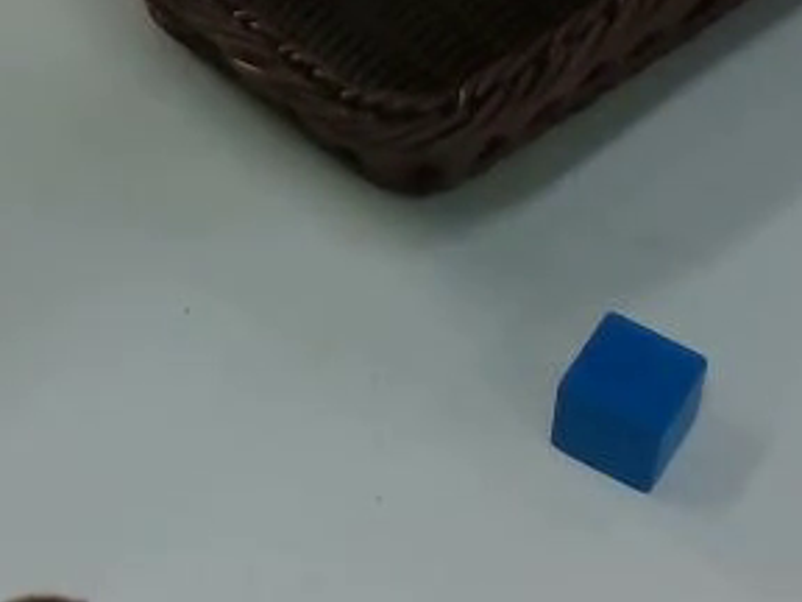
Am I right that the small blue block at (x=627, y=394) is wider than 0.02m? yes
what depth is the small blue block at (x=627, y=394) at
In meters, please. 0.429m
